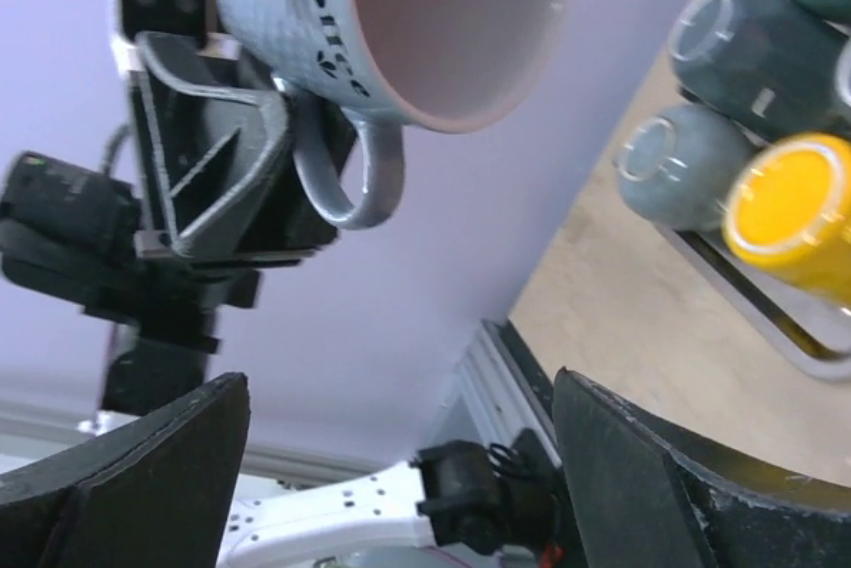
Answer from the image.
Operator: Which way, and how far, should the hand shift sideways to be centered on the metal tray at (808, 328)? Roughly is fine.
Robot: 28 cm to the right, roughly.
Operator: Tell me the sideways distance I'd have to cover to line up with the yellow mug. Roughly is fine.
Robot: 23 cm to the right or so.
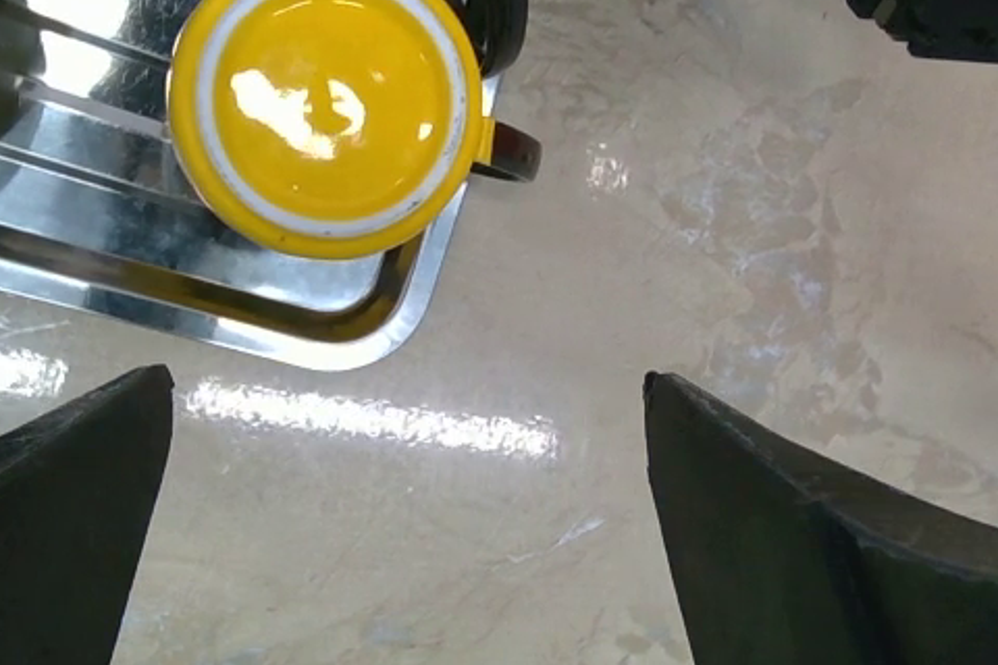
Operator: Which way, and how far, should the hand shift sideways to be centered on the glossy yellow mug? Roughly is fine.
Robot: 2 cm to the left, roughly.
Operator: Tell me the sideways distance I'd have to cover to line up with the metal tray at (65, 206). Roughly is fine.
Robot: 12 cm to the left or so.
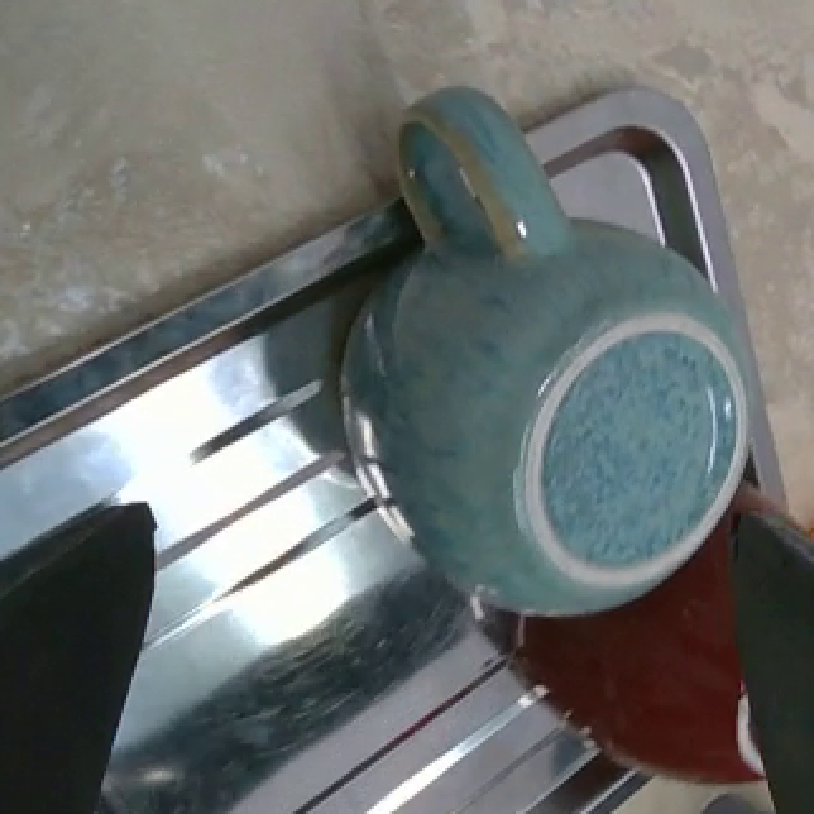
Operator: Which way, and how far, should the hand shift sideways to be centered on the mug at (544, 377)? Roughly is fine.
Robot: 2 cm to the right, roughly.
